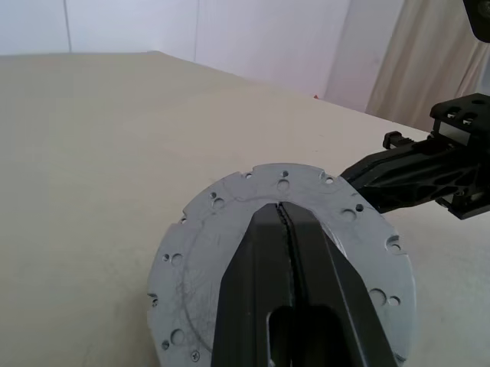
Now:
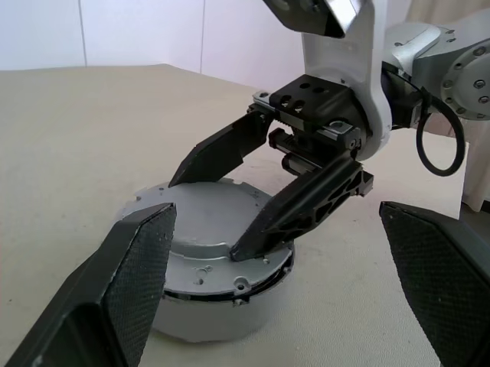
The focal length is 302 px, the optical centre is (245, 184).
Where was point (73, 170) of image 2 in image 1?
[76, 204]
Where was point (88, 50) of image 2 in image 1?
[72, 35]
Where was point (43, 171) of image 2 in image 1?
[39, 206]
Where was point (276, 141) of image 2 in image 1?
moved
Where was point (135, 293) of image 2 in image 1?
on the gripper
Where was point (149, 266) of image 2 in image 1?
on the gripper
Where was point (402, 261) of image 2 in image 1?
on the gripper
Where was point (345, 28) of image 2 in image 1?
out of view
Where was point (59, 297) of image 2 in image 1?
on the gripper
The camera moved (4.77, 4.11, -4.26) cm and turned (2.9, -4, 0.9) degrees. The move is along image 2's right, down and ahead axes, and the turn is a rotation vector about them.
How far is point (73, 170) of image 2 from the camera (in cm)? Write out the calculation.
In image 1: (76, 204)
Lens distortion: small
Without the rotation = (76, 204) rotated by (-2.9, 4, -0.9) degrees = (102, 221)
Shift in y = 221 - 170 = 51 px
Pixels from centre = 221 - 184 = 37 px
Depth = (focal length * move down - pixels from centre * move ahead) / shift = (302 * 4.11 - 37 * (-4.26)) / 51 = (1241.22 - (-157.62)) / 51 = 1398.84 / 51 = 27.4 cm
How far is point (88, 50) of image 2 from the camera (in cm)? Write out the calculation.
In image 1: (72, 35)
Lens distortion: small
Without the rotation = (72, 35) rotated by (-2.9, 4, -0.9) degrees = (100, 61)
Shift in x = 100 - 88 = 12 px
Pixels from centre = 100 - 245 = -145 px
Depth = (focal length * move right - pixels from centre * move ahead) / shift = (302 * 4.77 - (-145) * (-4.26)) / 12 = (1440.54 - 617.7) / 12 = 822.84 / 12 = 68.6 cm
